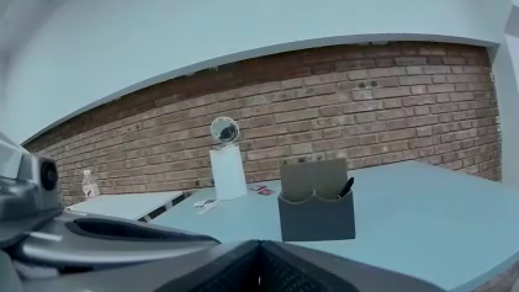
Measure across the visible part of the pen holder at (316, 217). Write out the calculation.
Real span ~ 15.1 cm
Edge pixels: (279, 217), (352, 214)
Apparent span = sqrt((352 - 279)**2 + (217 - 214)**2) = 73 px
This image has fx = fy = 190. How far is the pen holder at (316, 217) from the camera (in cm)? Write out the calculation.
Distance from the camera = focal length * real span / apparent span = 190 * 15.1 / 73 = 39.3 cm
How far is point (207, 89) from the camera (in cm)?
96.5
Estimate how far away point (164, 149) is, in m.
1.035
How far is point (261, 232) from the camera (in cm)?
44.2
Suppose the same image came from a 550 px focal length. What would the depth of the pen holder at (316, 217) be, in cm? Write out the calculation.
Distance from the camera = focal length * real span / apparent span = 550 * 15.1 / 73 = 113.8 cm
